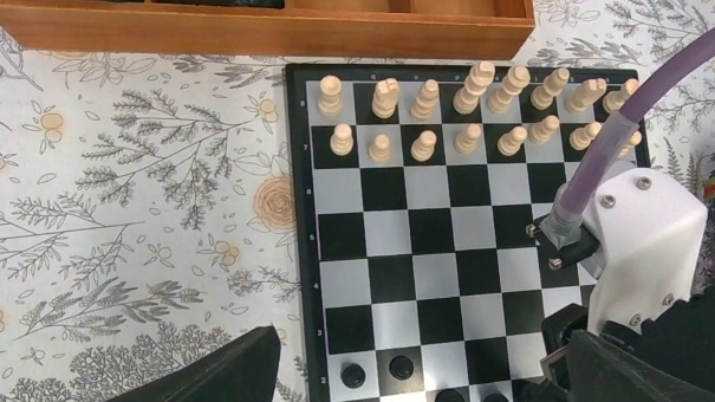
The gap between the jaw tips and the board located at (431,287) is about 211 millimeters.
